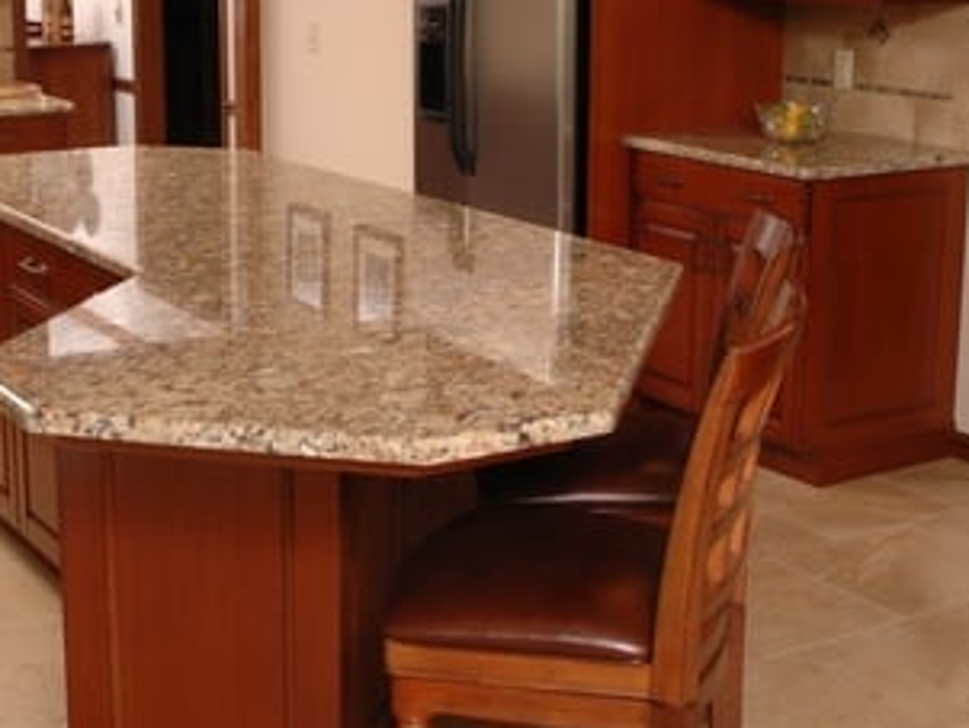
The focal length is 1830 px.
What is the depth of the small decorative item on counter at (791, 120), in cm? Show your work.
Edges: (757, 120), (824, 120)
Physical size: about 19.3 cm
Apparent size = 824 - 757 = 67 px
Distance = focal length * physical size / apparent size = 1830 * 19.3 / 67 = 527.1 cm
